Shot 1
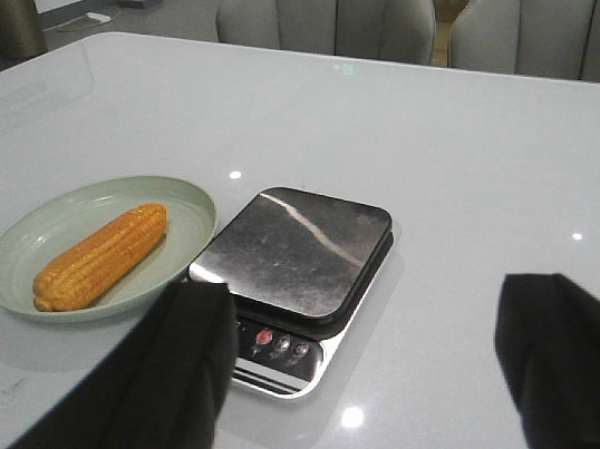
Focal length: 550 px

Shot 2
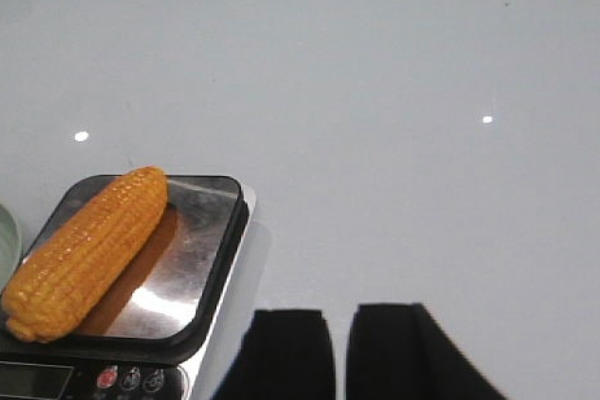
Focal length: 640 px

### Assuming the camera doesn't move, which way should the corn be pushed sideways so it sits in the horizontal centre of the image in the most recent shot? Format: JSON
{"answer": "right"}

